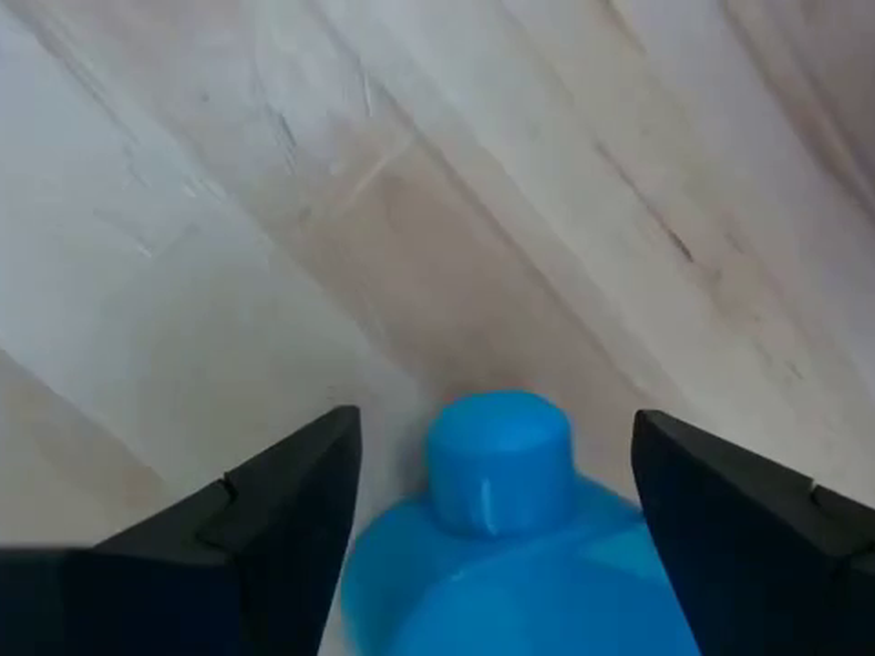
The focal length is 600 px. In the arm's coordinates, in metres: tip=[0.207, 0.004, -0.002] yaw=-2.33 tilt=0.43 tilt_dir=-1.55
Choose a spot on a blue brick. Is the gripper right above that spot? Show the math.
Blue brick: at (496, 545)
Spot straight below the gripper: (500, 431)
Gap right in the picture ≈ -0.004 m
Gap up in the picture ≈ -0.018 m
Picture right, in the arm's axes = (cos(yaw), sin(yaw)) = (cos(-2.33), sin(-2.33)) = (-0.688, -0.725)
Picture up, in the arm's axes = (-sin(yaw), cos(yaw)) = (0.725, -0.688)
Move = gap right × picture right + gap up × picture up = -0.004 × (-0.688, -0.725) + (-0.018) × (0.725, -0.688) = (-0.010, 0.015) m
Target = tip + move = (0.207, 0.004) + (-0.010, 0.015) = (0.197, 0.019) m
Length of the move = √((-0.010)² + 0.015²) = 0.018 m
Lined up (within 0.02 m)? 0.018 < 0.02, so yes
